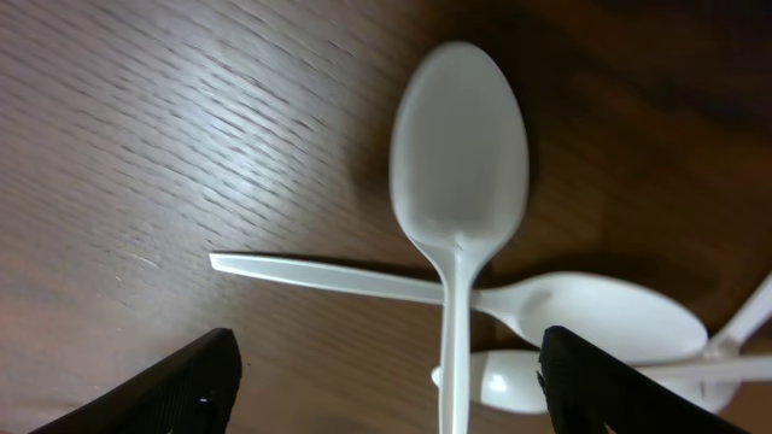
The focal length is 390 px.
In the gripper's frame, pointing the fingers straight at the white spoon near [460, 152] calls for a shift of 2.3 centimeters right and 4.0 centimeters up.
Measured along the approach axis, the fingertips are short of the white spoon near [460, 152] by 4.1 centimeters.
